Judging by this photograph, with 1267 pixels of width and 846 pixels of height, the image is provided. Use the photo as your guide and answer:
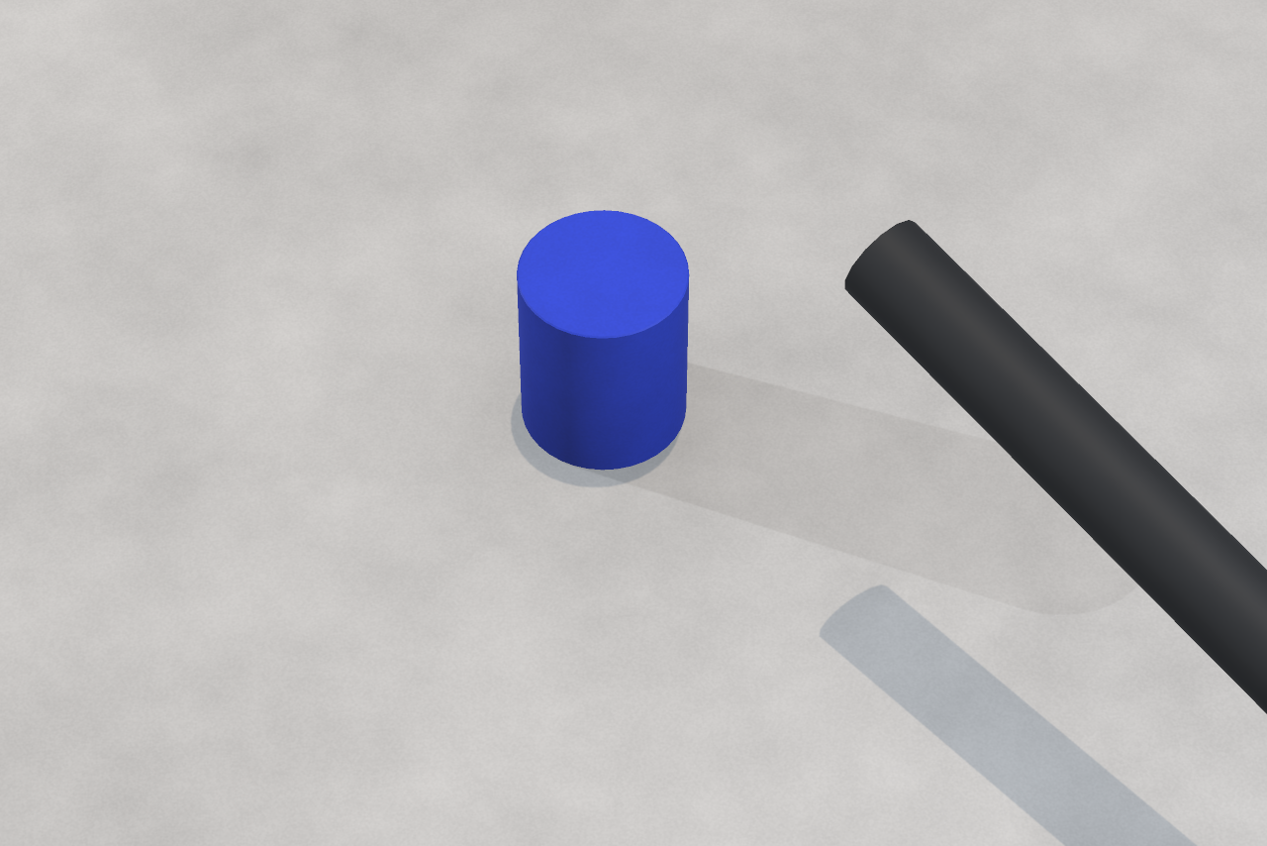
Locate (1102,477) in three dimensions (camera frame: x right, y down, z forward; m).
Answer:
(0.101, 0.012, 0.755)

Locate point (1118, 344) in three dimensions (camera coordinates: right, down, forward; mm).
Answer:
(128, -21, 925)

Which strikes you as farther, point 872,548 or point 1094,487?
point 872,548

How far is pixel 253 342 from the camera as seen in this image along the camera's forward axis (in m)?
0.925

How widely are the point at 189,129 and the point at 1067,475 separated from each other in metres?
0.322

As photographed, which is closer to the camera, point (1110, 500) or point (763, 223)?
point (1110, 500)

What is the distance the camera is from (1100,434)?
759mm

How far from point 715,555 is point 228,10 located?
0.241 m

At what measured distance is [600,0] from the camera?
1.009m

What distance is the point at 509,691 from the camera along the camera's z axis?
0.853 m

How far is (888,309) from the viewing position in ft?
2.554

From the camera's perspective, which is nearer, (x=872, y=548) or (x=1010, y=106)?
(x=872, y=548)

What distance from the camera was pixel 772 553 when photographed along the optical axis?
34.67 inches

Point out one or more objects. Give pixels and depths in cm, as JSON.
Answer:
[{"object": "cylinder", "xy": [603, 339], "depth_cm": 85.8}]

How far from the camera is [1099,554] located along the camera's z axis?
881mm

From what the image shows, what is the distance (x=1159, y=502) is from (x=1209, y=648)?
0.108ft

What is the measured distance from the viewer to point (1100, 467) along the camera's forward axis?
0.756 meters
